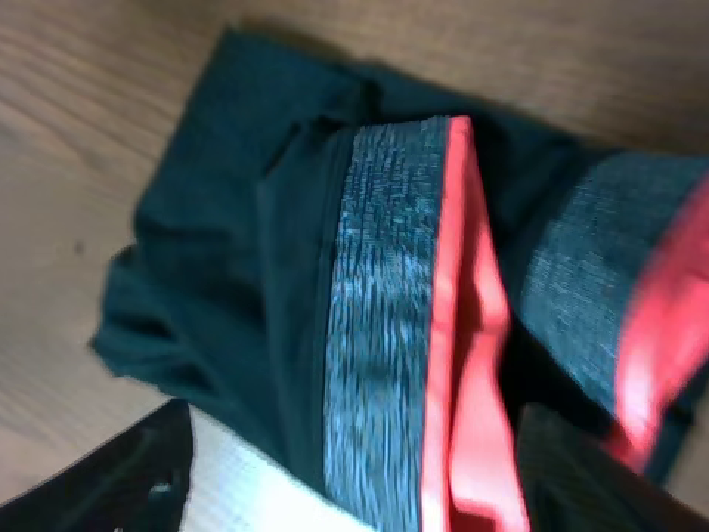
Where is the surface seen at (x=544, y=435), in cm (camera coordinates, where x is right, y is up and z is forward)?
(3.3, -2.9, 8.2)

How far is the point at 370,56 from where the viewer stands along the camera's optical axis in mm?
229

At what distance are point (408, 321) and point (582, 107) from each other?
0.395ft

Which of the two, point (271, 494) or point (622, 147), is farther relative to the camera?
point (271, 494)

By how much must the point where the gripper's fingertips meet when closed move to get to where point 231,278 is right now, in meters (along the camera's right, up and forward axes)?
(-0.057, 0.029, 0.128)

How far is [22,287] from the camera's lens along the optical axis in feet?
1.031

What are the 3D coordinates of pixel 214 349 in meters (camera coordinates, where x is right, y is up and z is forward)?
(-0.062, -0.037, 0.213)

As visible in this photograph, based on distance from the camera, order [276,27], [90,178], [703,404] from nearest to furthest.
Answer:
[703,404] → [276,27] → [90,178]

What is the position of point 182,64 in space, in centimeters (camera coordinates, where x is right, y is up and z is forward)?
(-9.6, 11.3, 26.6)

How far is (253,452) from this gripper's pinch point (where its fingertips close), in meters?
0.183

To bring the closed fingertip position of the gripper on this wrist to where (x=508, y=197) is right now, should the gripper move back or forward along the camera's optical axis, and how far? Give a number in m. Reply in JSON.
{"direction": "forward", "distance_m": 0.105}

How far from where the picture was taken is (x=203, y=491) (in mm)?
269

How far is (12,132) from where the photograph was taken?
314 millimetres

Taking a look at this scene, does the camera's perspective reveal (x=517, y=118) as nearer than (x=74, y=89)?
Yes

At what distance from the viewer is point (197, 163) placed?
243 mm

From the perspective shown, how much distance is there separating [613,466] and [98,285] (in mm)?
297

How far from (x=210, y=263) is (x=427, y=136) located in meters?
0.117

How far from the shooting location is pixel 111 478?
0.213 ft

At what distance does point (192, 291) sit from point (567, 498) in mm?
184

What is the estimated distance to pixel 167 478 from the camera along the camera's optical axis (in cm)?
8.3

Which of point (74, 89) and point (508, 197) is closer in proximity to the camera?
point (508, 197)

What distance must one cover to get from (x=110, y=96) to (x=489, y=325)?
10.12 inches

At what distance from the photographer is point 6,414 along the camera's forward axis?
1.060ft

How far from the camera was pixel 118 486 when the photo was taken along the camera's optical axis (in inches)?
2.62

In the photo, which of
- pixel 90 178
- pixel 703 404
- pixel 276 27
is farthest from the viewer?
pixel 90 178

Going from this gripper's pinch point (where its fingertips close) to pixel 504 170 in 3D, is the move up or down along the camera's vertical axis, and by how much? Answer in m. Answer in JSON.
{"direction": "up", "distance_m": 0.075}

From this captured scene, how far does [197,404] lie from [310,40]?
0.187 metres
